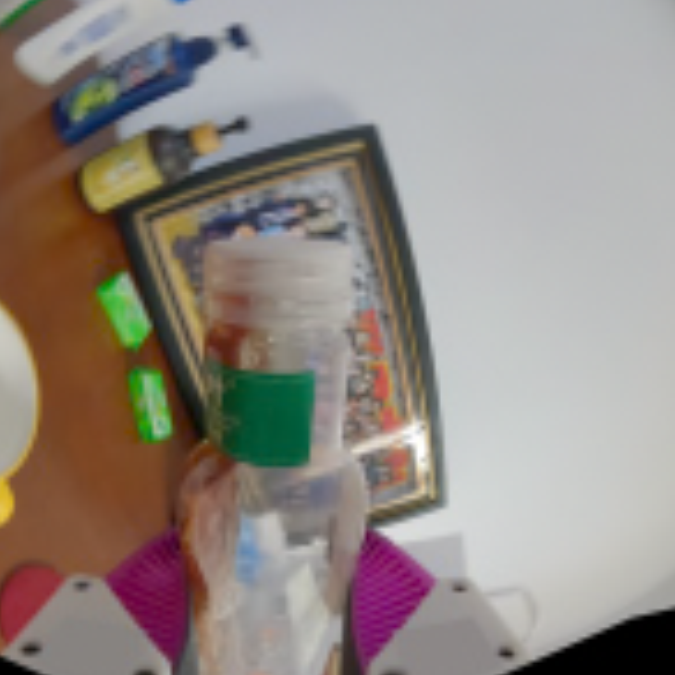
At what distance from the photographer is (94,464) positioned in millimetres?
311

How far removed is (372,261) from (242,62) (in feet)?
1.099

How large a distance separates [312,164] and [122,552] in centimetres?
47.8

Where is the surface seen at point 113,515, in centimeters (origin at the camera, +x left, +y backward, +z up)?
(20.9, -31.4, -16.9)

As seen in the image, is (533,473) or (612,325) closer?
(612,325)

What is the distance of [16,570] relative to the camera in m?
0.179

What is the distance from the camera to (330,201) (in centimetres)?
49.0

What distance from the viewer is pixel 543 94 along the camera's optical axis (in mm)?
479

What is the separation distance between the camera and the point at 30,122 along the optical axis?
0.281 metres

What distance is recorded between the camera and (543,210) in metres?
0.545

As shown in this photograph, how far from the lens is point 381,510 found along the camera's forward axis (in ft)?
2.093

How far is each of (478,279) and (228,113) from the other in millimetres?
425

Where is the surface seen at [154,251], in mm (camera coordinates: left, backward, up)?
(223, -460, 111)

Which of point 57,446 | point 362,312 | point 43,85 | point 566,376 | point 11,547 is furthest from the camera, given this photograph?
point 566,376

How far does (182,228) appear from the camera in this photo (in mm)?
462

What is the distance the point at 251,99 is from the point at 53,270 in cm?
34.6

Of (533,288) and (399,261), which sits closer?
(399,261)

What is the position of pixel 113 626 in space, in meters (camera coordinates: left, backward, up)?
(0.048, -0.063, -0.065)

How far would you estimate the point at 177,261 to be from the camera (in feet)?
1.549

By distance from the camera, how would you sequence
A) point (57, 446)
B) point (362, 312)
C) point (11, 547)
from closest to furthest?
point (11, 547) → point (57, 446) → point (362, 312)

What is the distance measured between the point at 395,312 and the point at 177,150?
338 mm

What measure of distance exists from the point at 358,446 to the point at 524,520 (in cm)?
48.0

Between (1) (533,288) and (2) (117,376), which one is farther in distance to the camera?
(1) (533,288)
